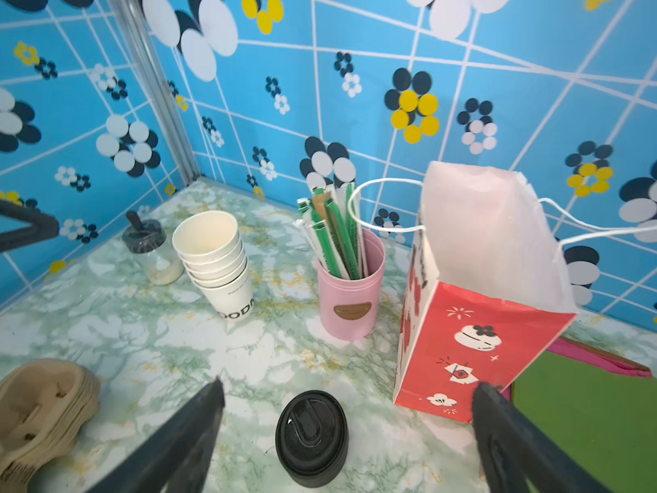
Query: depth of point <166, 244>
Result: The distance from the camera to point <166, 244> is 21.1in.
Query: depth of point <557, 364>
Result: The distance from the camera to point <557, 364> is 14.9in.
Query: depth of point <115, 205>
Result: The distance from the camera to point <115, 205> is 28.8in.
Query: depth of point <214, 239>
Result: The distance from the camera to point <214, 239> is 17.6in.
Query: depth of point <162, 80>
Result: The distance from the camera to point <162, 80> is 27.7in.
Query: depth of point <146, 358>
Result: The distance from the camera to point <146, 358> is 18.8in.
